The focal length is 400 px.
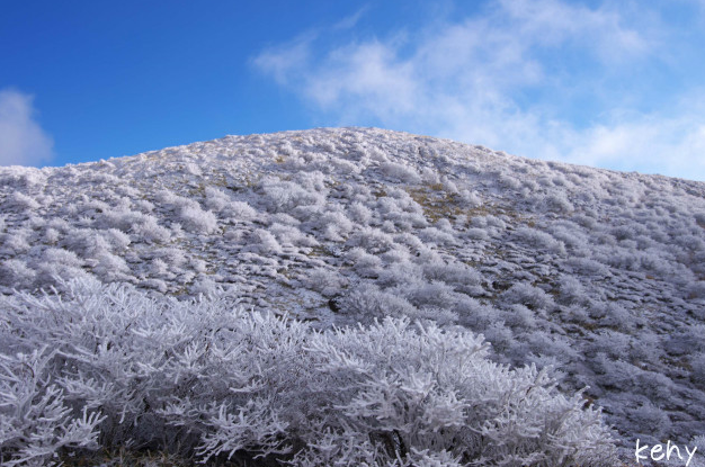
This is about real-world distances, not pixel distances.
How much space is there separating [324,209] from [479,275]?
21.5 ft

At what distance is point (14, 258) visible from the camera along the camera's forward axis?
33.4ft

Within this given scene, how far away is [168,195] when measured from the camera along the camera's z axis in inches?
587

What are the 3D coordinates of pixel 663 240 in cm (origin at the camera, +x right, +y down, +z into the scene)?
(1197, 26, 1531)

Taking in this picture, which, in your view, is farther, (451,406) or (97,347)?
(97,347)

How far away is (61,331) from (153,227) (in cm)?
876

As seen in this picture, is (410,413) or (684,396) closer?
(410,413)

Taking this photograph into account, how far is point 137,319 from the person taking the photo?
170 inches

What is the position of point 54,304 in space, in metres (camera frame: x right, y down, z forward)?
(-3.12, 0.74, 4.14)

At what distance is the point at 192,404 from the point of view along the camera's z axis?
3.75 meters

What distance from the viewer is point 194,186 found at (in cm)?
1643

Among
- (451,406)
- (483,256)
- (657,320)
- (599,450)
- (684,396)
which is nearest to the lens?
(451,406)

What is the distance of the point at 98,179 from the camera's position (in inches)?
648

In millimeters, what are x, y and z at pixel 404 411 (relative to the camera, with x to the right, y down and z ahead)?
(452, 1536, 3429)

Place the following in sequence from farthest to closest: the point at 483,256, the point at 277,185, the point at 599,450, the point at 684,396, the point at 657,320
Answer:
the point at 277,185, the point at 483,256, the point at 657,320, the point at 684,396, the point at 599,450

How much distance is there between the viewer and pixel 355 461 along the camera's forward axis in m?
3.28

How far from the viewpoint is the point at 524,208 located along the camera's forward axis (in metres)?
17.9

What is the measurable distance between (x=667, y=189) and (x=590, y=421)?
2506cm

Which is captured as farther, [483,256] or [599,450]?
[483,256]

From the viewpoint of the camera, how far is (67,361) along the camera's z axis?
395 centimetres

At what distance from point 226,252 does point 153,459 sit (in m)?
8.20

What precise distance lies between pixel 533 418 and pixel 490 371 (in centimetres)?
51

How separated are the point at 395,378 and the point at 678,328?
914cm
